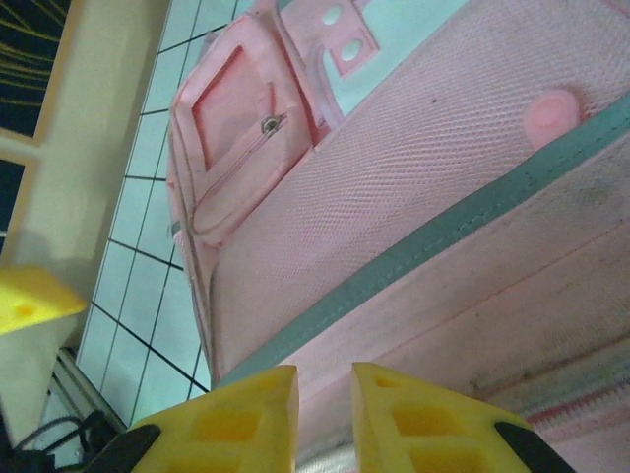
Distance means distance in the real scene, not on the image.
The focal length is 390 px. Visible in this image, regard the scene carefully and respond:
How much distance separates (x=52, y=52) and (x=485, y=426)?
742mm

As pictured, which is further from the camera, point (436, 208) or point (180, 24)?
point (180, 24)

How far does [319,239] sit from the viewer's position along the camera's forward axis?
175mm

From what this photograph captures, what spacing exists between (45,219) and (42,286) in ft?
1.84

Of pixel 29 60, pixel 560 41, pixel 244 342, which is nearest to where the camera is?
pixel 560 41

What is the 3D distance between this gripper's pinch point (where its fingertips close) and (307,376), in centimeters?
6.2

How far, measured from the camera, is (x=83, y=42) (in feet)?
2.00

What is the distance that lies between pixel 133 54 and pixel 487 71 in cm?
69.1

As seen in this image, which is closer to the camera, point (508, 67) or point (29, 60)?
point (508, 67)

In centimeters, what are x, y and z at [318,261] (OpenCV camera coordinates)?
(0.2, 0.9, 17.3)

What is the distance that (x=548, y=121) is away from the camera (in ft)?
0.37

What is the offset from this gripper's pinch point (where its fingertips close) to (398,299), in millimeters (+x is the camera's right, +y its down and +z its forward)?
(26, -15, 38)

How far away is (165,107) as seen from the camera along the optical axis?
54.8 centimetres

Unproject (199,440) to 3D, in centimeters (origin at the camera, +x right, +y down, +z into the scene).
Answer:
(-1.9, 3.2, 6.2)

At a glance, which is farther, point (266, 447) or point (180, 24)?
point (180, 24)

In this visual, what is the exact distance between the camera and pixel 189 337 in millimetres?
403

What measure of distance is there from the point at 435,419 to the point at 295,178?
150mm

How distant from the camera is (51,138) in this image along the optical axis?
599 mm

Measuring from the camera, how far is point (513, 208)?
109 millimetres

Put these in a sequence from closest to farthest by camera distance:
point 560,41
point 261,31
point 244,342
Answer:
point 560,41
point 244,342
point 261,31

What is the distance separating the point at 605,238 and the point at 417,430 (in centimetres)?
6.8

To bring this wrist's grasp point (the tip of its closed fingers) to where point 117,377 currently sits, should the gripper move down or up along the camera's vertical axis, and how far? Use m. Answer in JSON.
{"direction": "down", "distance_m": 0.141}

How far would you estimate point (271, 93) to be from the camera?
24.3 cm

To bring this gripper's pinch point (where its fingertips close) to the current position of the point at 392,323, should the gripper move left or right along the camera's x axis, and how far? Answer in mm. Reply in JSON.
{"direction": "right", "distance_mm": 24}

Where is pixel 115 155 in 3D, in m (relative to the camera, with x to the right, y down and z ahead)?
(-0.342, -0.147, 0.663)

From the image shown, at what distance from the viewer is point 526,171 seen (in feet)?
0.35

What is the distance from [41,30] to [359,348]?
69.7cm
